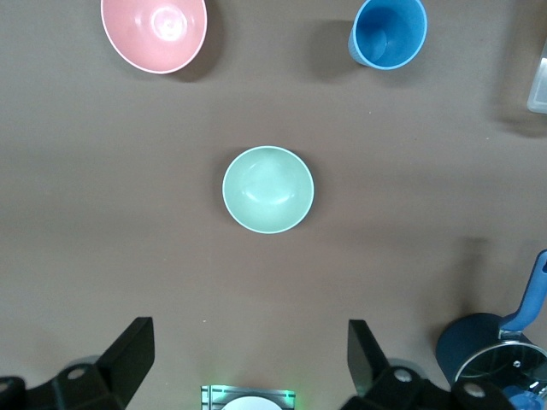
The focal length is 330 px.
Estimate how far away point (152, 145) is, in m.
0.526
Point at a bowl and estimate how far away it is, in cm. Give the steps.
Location: (268, 183)
Endpoints: (222, 190), (314, 190)
Size in pixels = 314 - 222 = 92 px
Physical size ≈ 13.9 cm
Distance from the camera = focal length × physical size / size in pixels = 330 × 13.9 / 92 = 49.9 cm
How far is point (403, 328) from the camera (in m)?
0.624
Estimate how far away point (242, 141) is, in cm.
52.2
